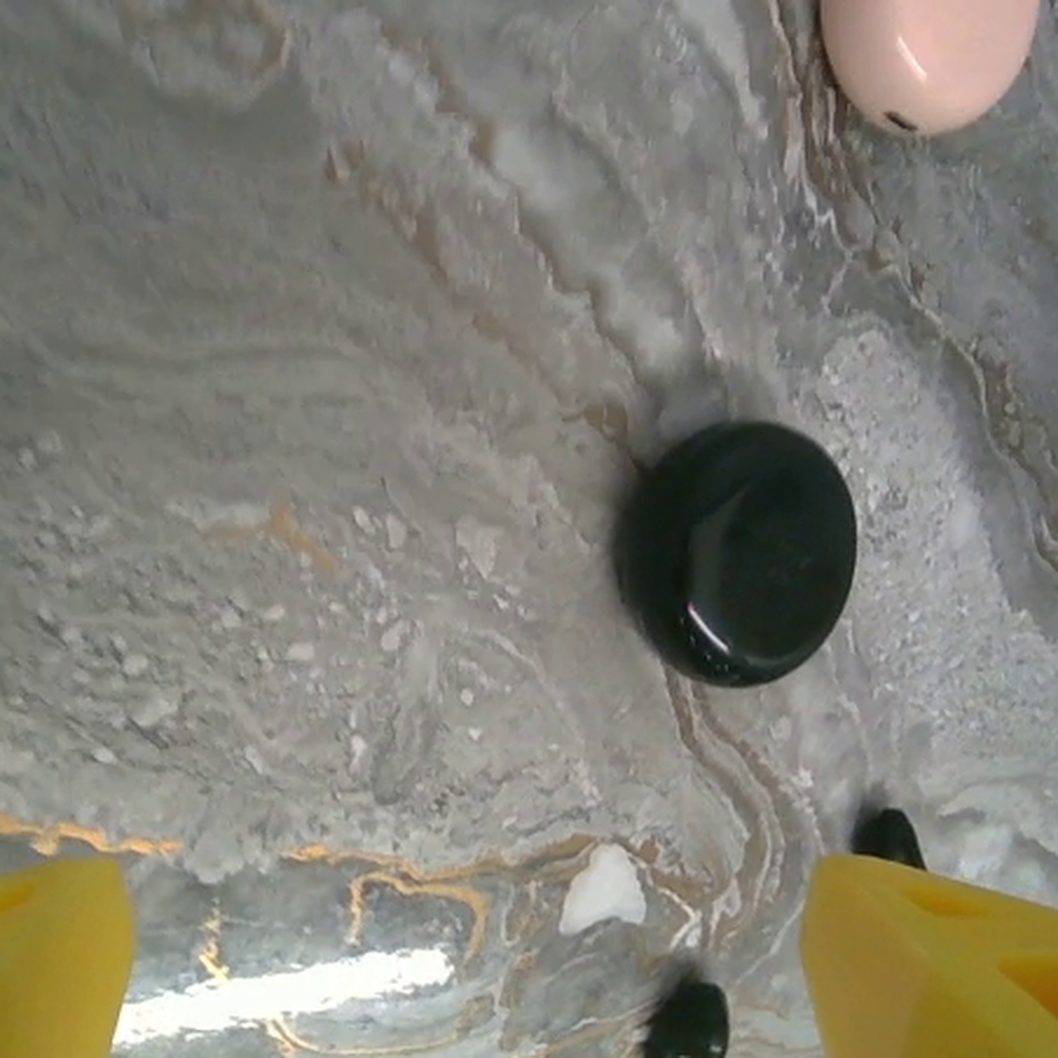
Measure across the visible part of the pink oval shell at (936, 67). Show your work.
Actual size ≈ 3.7 cm
Edges: (832, 67), (1021, 67)
Apparent size = 1021 - 832 = 189 px
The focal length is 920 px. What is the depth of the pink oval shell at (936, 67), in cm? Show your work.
Distance = focal length × actual size / apparent size = 920 × 3.7 / 189 = 18.0 cm
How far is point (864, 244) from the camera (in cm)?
19.3
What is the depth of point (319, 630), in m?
0.144
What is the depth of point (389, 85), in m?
0.138
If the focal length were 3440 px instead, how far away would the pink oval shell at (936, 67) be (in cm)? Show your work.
Distance = focal length × actual size / apparent size = 3440 × 3.7 / 189 = 67.3 cm
